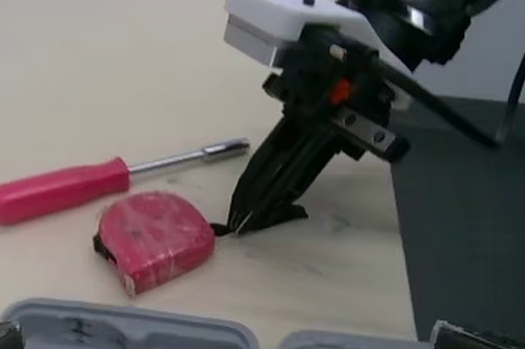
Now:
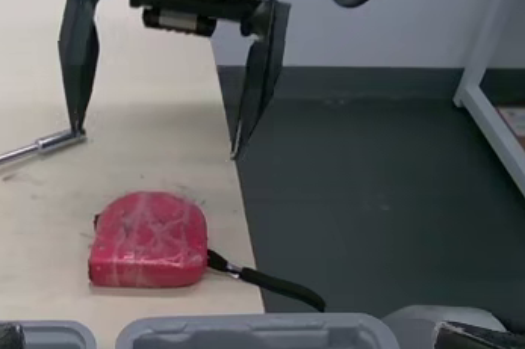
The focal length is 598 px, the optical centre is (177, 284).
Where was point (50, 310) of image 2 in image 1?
[210, 309]
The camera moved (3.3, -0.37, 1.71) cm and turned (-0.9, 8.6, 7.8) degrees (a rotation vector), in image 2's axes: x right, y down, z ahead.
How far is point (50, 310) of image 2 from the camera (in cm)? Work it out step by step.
Match in image 1: (210, 309)
Lens distortion: small
Without the rotation = (210, 309) rotated by (0.9, -8.6, -7.8) degrees = (123, 301)
Disparity in x = 123 - 50 = 73 px
Pixels from centre = 123 - 177 = -54 px
Depth = (focal length · move right - pixels from centre · move ahead) / disparity = (598 · 3.3 - (-54) · 1.71) / 73 = (1973.4 - (-92.34)) / 73 = 2065.74 / 73 = 28.3 cm
